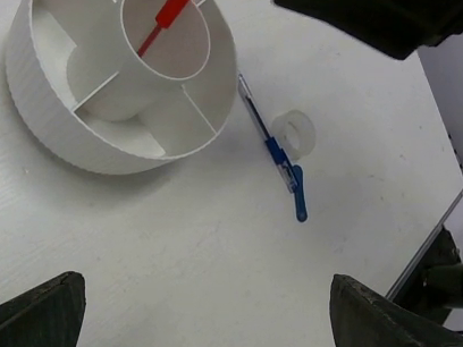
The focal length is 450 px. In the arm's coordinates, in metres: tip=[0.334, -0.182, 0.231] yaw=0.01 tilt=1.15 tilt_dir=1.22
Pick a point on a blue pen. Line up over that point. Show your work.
Blue pen: at (291, 172)
Where the gripper would land: (29, 290)
Gap right in the picture ≈ 0.257 m
Gap up in the picture ≈ 0.129 m
Picture right, in the arm's axes = (cos(yaw), sin(yaw)) = (cos(0.01), sin(0.01)) = (1.000, 0.010)
Picture up, in the arm's axes = (-sin(yaw), cos(yaw)) = (-0.010, 1.000)
Move = gap right * picture right + gap up * picture up = 0.257 * (1.000, 0.010) + 0.129 * (-0.010, 1.000) = (0.256, 0.132) m
Target = tip + move = (0.334, -0.182) + (0.256, 0.132) = (0.590, -0.050) m
Distance to move = sqrt(0.256^2 + 0.132^2) = 0.288 m
Lined up already (within 0.02 m)? 0.288 >= 0.02, so no
